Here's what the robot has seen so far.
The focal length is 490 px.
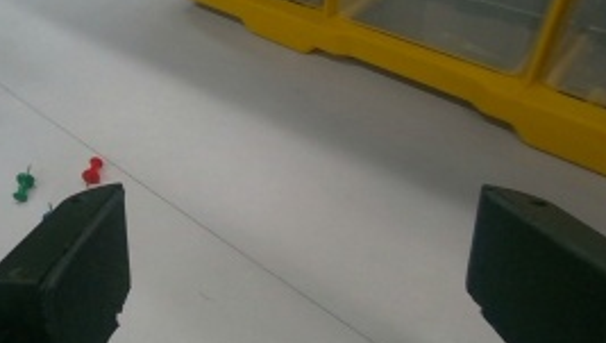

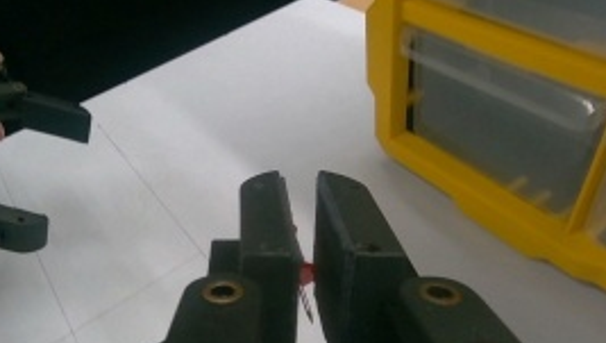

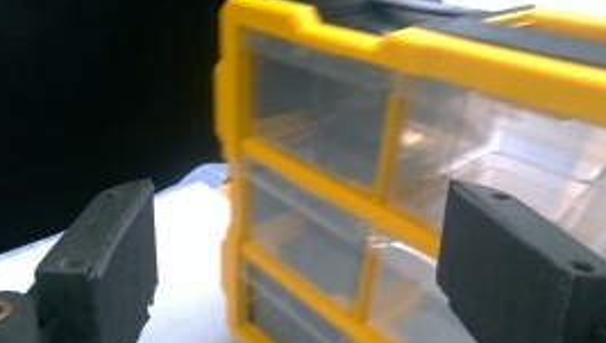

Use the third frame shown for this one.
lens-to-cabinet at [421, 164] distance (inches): 11
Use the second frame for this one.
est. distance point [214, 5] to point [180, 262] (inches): 41
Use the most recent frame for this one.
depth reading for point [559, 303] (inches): 3
